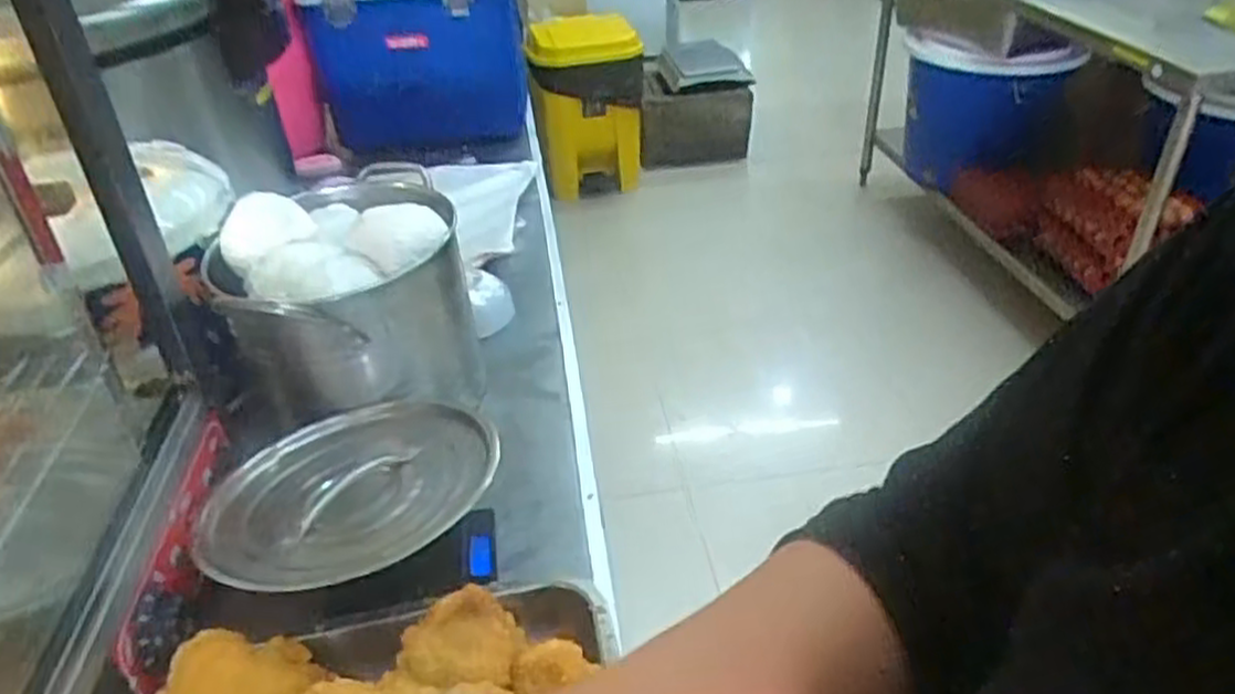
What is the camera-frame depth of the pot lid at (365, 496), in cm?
63.5
